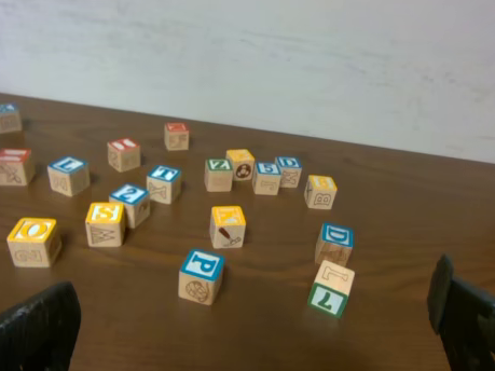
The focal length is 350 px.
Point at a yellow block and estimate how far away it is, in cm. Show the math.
Pixel: (228, 214)
Endpoints: (212, 216), (244, 216)
Size in the image = 244 - 212 = 32 px
Physical size ~ 3.1 cm
Depth = focal length * physical size / size in the image = 350 * 3.1 / 32 = 33.9 cm
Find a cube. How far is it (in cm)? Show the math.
Pixel: (204, 263)
Endpoints: (194, 301), (207, 252)
Size in the image = sqrt((207 - 194)**2 + (301 - 252)**2) = 51 px
Physical size ~ 4.1 cm
Depth = focal length * physical size / size in the image = 350 * 4.1 / 51 = 28.1 cm
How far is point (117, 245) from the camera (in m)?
0.328
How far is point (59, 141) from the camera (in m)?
0.478
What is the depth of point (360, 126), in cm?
61.3
